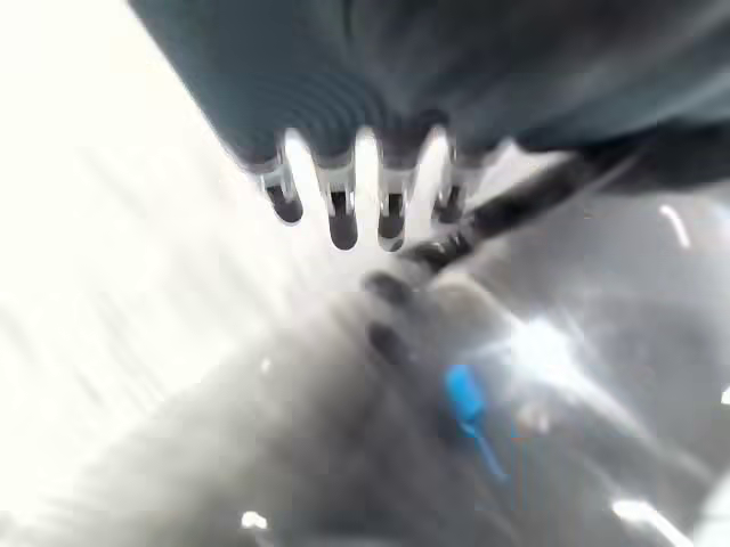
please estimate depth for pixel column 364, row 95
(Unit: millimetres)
71
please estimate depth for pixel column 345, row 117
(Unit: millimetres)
79
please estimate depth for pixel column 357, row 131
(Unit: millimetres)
85
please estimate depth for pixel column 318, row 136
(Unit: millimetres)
87
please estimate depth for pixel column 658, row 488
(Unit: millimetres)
263
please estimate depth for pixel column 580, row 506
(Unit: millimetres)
267
